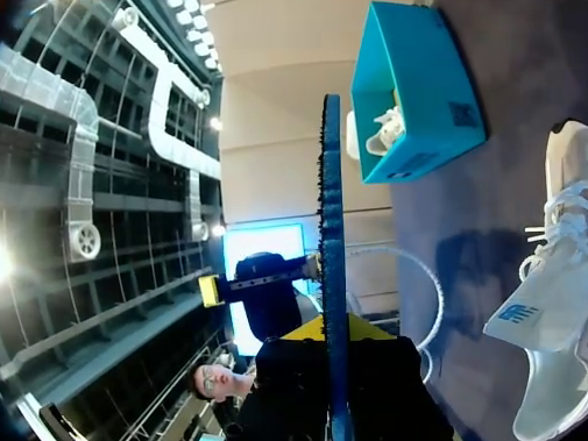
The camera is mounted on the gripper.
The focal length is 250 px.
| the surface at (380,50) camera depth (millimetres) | 446 |
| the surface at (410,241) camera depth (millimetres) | 685 |
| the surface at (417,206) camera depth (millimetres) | 598 |
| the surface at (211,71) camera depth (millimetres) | 5248 |
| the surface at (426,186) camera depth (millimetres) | 526 |
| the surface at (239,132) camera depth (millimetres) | 2026 |
